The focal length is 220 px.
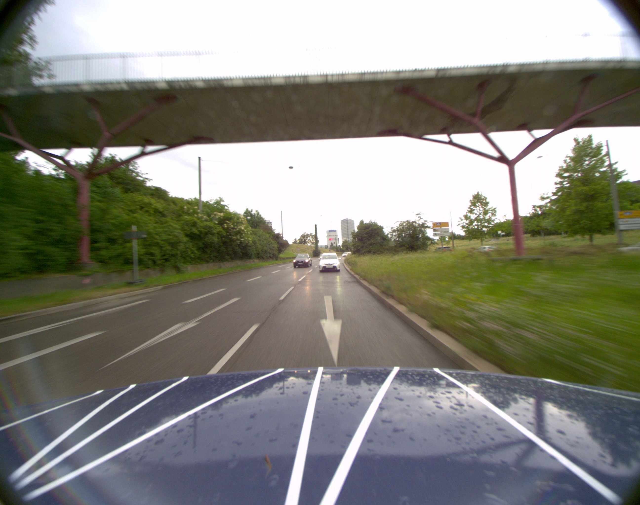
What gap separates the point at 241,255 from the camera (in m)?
27.0

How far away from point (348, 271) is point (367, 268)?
3758 mm

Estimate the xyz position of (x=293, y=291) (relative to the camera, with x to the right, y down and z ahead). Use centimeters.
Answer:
(-126, 166, 1035)

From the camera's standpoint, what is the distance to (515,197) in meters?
9.97

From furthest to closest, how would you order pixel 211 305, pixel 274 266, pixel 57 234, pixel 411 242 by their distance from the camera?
pixel 274 266, pixel 411 242, pixel 57 234, pixel 211 305

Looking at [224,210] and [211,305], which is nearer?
[211,305]

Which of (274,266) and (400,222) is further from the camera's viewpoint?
(274,266)

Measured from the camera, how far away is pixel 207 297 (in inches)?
366

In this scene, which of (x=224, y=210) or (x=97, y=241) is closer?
(x=97, y=241)

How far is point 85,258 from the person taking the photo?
10.5m

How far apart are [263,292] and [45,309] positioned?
6.66 metres

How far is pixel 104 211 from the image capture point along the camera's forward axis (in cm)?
1128

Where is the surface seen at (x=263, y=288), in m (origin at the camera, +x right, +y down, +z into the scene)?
(-2.89, 1.69, 11.25)

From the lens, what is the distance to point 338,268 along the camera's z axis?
786 inches

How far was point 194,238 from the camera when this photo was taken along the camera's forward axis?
17842mm

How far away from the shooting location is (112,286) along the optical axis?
1061 cm

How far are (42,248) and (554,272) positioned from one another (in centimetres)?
1909

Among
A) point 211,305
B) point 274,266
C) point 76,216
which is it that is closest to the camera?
point 211,305

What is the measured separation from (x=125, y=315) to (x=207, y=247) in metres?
14.6

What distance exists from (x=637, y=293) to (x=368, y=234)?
922 inches

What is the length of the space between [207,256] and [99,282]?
9.31 metres

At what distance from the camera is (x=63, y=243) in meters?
9.67

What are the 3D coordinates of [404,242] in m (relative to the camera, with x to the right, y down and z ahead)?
(9.86, -1.46, 26.51)
